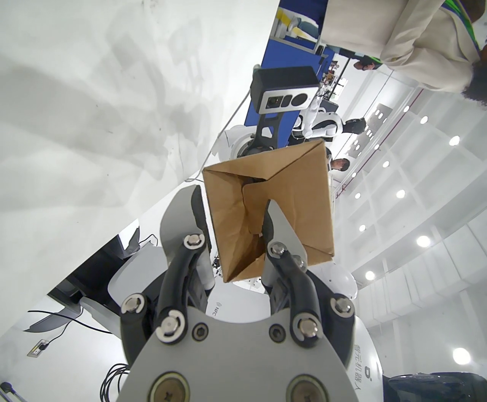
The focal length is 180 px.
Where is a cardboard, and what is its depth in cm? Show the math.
Location: (291, 176)
Endpoints: (212, 223), (329, 199)
Size in the image = √((329 − 212)² + (223 − 199)²) = 119 px
Real size ≈ 7.6 cm
Depth = focal length × real size / size in the image = 180 × 7.6 / 119 = 11.5 cm
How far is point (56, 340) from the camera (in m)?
1.107
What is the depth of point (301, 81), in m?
0.178
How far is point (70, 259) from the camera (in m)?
0.221
